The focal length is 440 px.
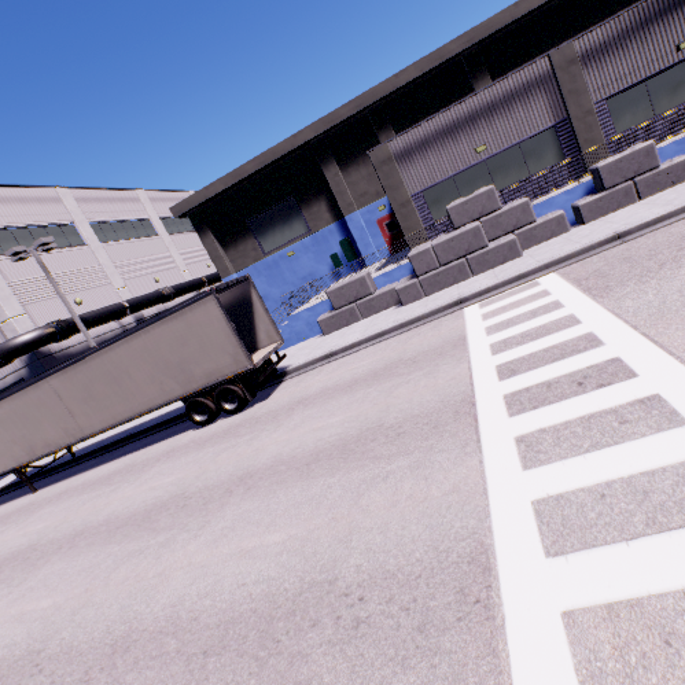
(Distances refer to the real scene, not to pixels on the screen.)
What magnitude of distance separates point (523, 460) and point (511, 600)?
2026mm

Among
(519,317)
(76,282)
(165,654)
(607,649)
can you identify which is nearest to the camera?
(607,649)

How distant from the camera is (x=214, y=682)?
453cm

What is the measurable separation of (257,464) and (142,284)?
2895 cm

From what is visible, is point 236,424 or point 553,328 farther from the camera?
point 236,424

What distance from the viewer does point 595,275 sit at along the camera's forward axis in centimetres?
1093

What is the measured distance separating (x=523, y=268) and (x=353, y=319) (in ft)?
25.5

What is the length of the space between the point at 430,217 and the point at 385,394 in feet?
41.1

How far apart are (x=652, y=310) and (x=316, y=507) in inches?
266

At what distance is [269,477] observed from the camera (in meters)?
8.77

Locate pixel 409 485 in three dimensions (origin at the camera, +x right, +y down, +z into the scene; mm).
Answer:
(965, 2019, 6144)

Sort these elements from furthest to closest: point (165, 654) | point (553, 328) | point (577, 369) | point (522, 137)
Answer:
1. point (522, 137)
2. point (553, 328)
3. point (577, 369)
4. point (165, 654)

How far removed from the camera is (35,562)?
10643 mm

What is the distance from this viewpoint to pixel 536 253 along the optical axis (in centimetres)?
1549

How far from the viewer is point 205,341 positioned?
47.1 ft

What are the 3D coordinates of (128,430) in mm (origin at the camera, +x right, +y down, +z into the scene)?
(-9794, 4055, 20831)

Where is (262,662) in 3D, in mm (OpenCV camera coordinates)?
(-793, 3235, 4471)

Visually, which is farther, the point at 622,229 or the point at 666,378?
the point at 622,229

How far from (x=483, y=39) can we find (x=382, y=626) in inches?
1117

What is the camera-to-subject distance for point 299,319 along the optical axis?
21.2 meters

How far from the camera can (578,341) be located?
7845 millimetres

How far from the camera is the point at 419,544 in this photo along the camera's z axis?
4949 millimetres

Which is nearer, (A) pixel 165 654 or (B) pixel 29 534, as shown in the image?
(A) pixel 165 654
